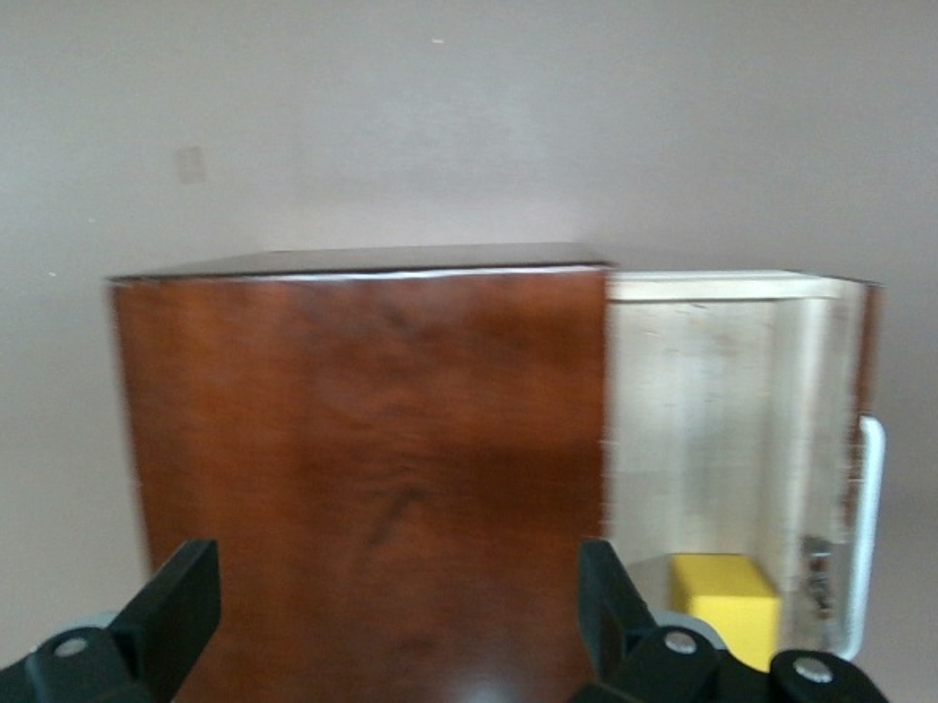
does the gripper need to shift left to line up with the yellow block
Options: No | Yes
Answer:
No
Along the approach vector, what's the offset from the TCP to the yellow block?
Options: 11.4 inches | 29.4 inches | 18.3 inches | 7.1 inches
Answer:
7.1 inches
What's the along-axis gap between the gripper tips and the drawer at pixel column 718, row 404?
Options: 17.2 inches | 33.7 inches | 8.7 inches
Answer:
8.7 inches
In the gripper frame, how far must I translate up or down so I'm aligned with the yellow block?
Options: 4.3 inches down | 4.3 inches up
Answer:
4.3 inches down
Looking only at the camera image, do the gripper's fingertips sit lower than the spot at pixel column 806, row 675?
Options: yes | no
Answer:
no
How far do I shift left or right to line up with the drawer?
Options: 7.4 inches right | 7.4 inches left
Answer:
7.4 inches right
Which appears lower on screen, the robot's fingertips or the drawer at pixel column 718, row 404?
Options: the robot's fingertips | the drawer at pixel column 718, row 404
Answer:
the robot's fingertips
